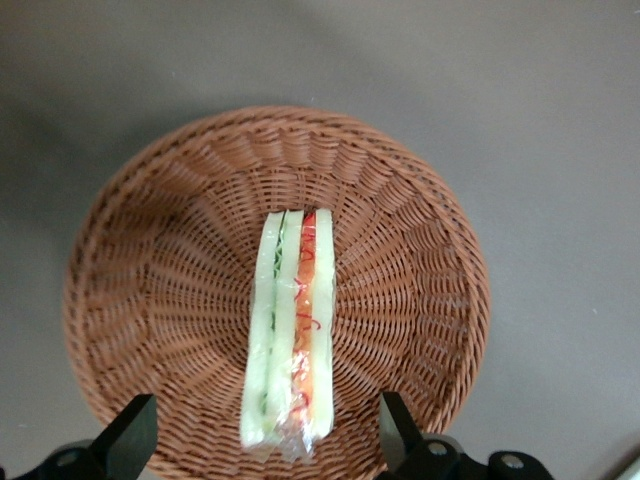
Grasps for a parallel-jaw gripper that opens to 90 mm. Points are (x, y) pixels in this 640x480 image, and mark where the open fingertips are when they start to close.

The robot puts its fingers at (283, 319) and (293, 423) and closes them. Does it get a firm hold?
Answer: No

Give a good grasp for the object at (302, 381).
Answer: [[234, 359], [342, 348]]

